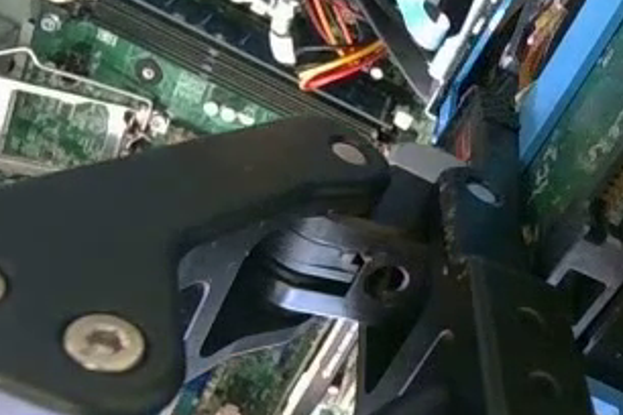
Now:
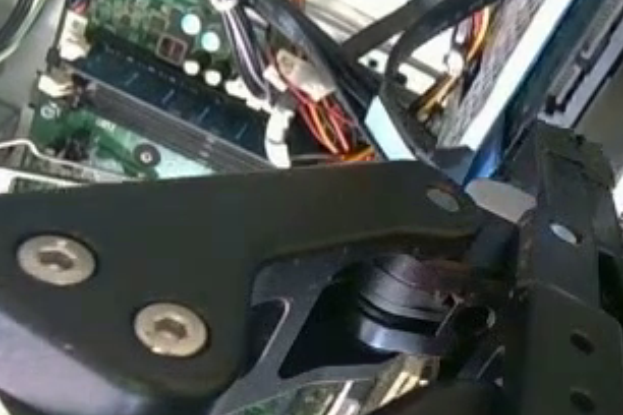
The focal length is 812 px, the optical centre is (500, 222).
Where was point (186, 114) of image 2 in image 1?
[190, 18]
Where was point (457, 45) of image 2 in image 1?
out of view
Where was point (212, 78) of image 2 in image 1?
out of view
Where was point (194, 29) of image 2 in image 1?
out of view
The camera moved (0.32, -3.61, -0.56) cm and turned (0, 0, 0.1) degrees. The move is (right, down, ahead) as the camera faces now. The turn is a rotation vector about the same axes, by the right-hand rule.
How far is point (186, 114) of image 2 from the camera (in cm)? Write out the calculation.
In image 1: (190, 18)
Lens distortion: small
With the camera's turn undone = (190, 18) rotated by (0, 0, -0.1) degrees = (190, 19)
Disparity in y = 19 − 114 = -95 px
Pixels from centre = 19 − 222 = -203 px
Depth = (focal length × move down − pixels from centre × move ahead) ÷ disparity = (812 × (-3.61) − (-203) × (-0.56)) ÷ (-95) = (-2931.32 − 113.68) ÷ (-95) = -3045 ÷ (-95) = 32.1 cm
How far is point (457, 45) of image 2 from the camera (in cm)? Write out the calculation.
In image 1: out of view, so can't triangulate
Depth by eye ≈ 27.1 cm
